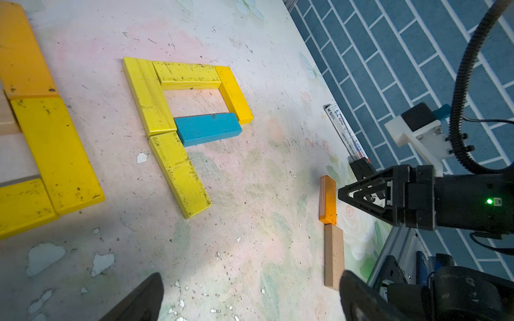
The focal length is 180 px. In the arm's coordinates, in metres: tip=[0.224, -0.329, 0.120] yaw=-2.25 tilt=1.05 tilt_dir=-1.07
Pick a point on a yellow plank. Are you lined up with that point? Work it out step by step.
Yellow plank: pixel (182, 178)
Going straight down, the gripper lands at: (188, 271)
Offset right in the image ≈ -0.023 m
Offset up in the image ≈ 0.081 m
Image right, in the arm's axes = (cos(yaw), sin(yaw)) = (cos(-2.25), sin(-2.25)) = (-0.628, -0.778)
Image up, in the arm's axes = (-sin(yaw), cos(yaw)) = (0.778, -0.628)
Move = offset right × image right + offset up × image up = -0.023 × (-0.628, -0.778) + 0.081 × (0.778, -0.628) = (0.077, -0.033) m
Goal = tip + move = (0.224, -0.329) + (0.077, -0.033) = (0.301, -0.362) m
Distance to move = √(0.077² + (-0.033)²) = 0.084 m
Lined up (within 0.02 m)? 0.084 ≥ 0.02, so no
